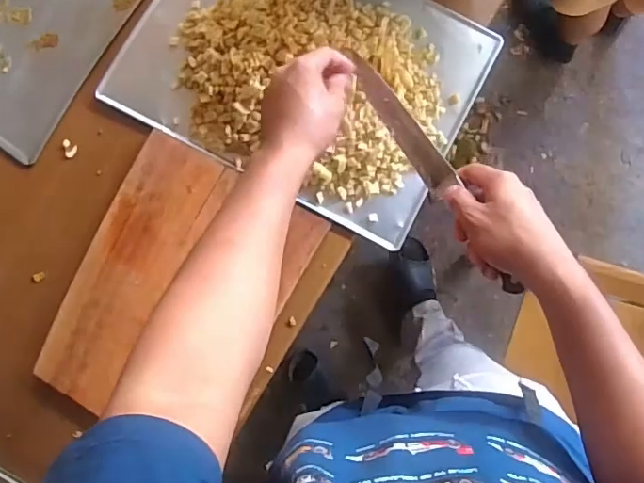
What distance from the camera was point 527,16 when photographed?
1534 millimetres

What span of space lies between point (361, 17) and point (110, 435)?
60.4cm

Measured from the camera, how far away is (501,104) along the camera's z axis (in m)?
1.545

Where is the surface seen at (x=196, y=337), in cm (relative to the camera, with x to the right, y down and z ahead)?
(-8.6, 6.4, 38.4)

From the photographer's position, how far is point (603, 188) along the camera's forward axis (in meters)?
1.485

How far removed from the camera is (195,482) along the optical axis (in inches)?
11.98

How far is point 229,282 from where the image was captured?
1.392 feet

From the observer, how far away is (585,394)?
0.407 m

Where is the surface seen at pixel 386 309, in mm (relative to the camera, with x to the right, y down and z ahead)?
(171, 181, 1533)

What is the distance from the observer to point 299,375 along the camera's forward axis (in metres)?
1.452

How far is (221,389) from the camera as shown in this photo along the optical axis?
385 millimetres

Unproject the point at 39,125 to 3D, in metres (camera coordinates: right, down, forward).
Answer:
(-0.400, -0.161, 0.738)

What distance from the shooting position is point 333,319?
5.017 feet
